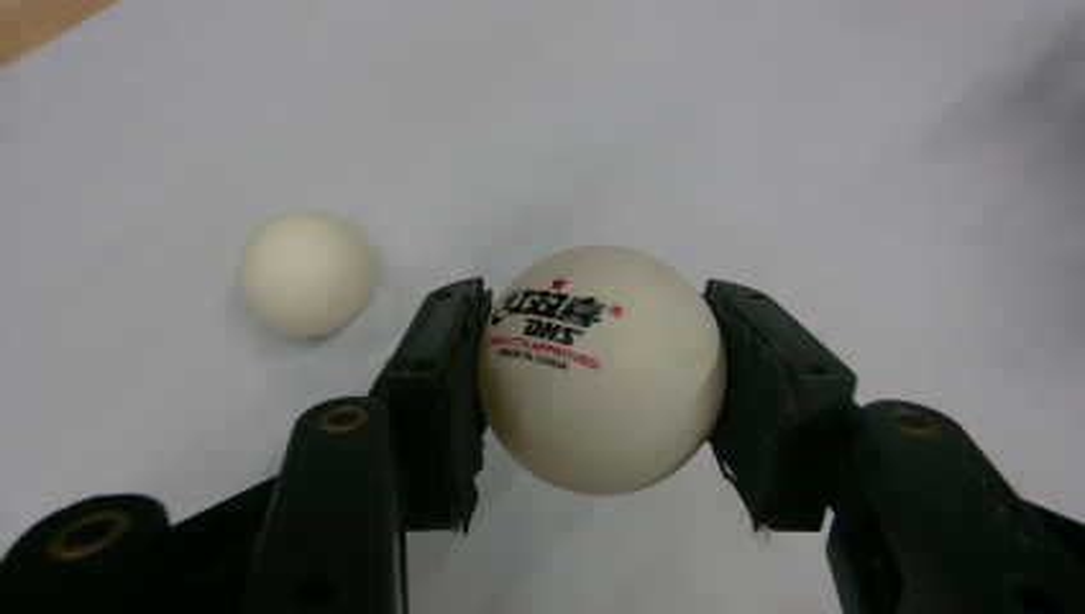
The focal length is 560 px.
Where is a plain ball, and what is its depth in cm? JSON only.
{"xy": [308, 272], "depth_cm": 16.4}
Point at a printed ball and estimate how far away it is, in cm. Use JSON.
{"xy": [602, 372], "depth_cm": 7.0}
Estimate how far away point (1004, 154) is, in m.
0.228
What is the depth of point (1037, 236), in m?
0.214
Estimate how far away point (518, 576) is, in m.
0.166
